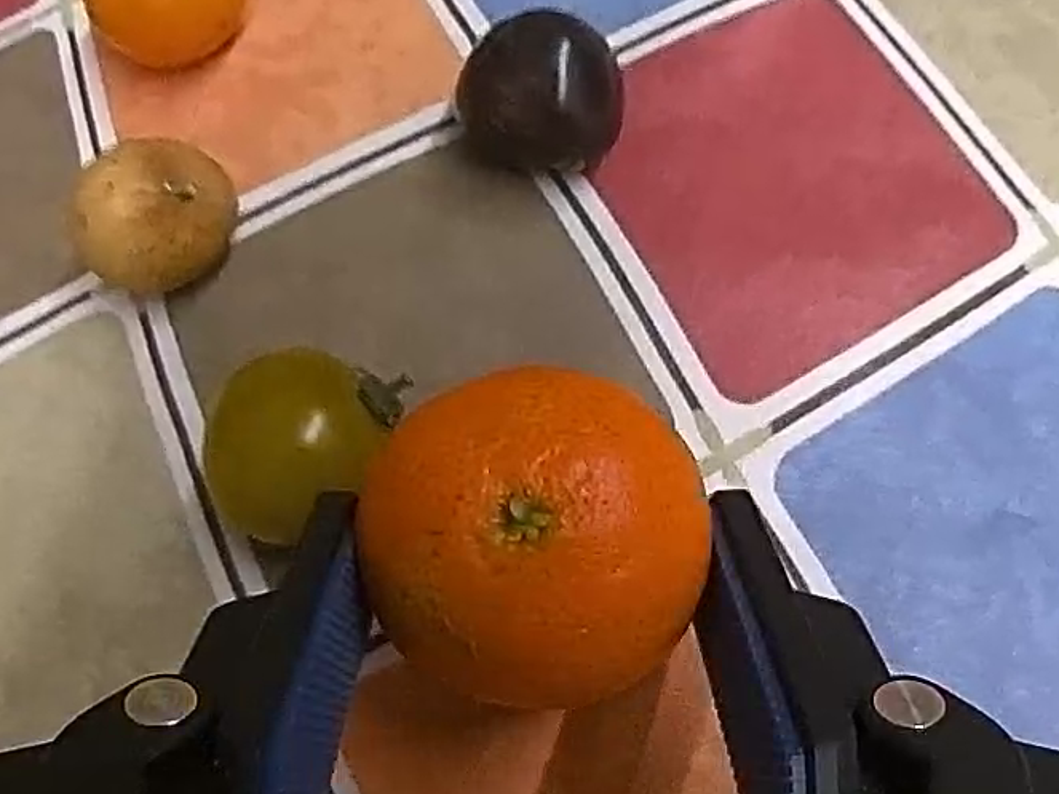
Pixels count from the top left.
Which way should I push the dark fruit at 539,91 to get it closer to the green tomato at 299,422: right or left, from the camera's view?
left

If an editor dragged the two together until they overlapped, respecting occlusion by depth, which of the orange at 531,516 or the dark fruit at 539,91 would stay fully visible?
the orange

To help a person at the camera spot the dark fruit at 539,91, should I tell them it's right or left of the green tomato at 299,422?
right

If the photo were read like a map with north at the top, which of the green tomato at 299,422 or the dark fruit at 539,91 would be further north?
the dark fruit

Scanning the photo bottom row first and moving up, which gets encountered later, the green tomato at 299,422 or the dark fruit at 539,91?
the dark fruit

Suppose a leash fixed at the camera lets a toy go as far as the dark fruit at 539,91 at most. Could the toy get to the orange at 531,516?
yes

